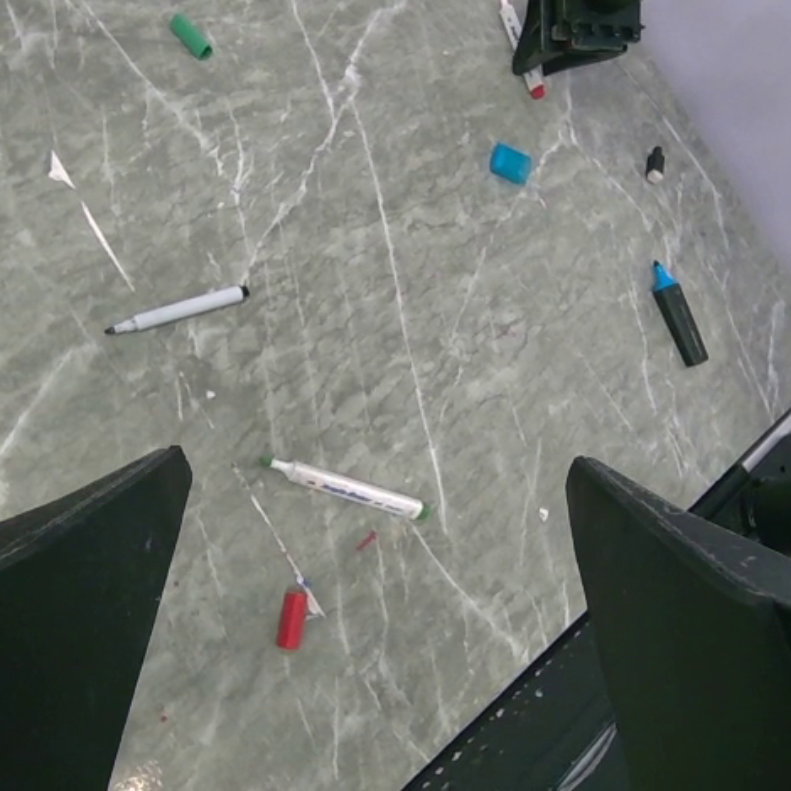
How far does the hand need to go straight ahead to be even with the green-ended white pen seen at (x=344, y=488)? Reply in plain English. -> The along-axis distance from the fingertips to the green-ended white pen seen at (x=344, y=488) works out to 129 millimetres.
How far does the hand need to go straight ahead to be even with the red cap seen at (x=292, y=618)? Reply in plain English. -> The along-axis distance from the fingertips to the red cap seen at (x=292, y=618) works out to 54 millimetres.
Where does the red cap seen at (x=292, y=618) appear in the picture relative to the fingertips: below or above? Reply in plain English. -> The red cap seen at (x=292, y=618) appears below the fingertips in the picture.
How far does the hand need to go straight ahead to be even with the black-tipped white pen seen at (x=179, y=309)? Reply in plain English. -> The along-axis distance from the fingertips to the black-tipped white pen seen at (x=179, y=309) works out to 205 millimetres.
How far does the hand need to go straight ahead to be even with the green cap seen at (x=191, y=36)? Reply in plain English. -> The along-axis distance from the fingertips to the green cap seen at (x=191, y=36) works out to 392 millimetres.
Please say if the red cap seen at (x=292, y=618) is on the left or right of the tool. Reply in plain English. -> The lateral correction needed for the red cap seen at (x=292, y=618) is to the left.
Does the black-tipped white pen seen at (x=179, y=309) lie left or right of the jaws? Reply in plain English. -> For alignment with the black-tipped white pen seen at (x=179, y=309), the direction of travel is left.
